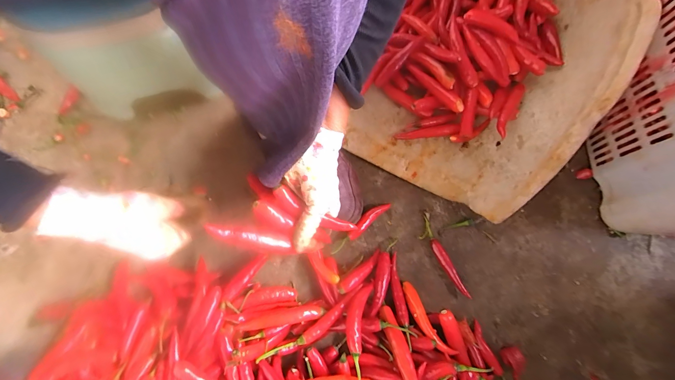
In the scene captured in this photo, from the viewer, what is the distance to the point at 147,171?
0.488m

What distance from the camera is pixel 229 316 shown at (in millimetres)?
412

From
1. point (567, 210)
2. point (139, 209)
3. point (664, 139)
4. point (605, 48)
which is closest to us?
point (139, 209)

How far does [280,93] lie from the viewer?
24.5 centimetres

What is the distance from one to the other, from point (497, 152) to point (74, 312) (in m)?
0.647

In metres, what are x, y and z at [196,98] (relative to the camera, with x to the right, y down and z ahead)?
(-0.225, -0.146, 0.506)

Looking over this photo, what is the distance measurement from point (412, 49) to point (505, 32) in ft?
0.437

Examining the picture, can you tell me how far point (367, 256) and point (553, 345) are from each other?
28.3 centimetres

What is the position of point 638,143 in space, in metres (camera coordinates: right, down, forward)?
(0.385, -0.060, 0.403)

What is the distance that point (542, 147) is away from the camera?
1.447 ft

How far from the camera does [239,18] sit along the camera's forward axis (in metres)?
0.142

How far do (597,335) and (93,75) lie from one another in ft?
2.585

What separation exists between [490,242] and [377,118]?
0.855ft

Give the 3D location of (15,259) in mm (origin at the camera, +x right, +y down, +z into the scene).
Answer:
(-465, 101, 457)

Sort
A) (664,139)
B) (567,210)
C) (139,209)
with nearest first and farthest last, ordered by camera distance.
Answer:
(139,209), (664,139), (567,210)

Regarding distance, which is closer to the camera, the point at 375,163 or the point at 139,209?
the point at 139,209

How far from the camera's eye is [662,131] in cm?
37.2

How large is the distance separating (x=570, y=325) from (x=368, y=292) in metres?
0.292

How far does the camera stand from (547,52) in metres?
0.480

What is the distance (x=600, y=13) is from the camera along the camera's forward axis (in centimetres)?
42.5

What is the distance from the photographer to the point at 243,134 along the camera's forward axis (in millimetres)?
497

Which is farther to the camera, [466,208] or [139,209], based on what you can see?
[466,208]

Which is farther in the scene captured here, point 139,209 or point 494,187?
point 494,187
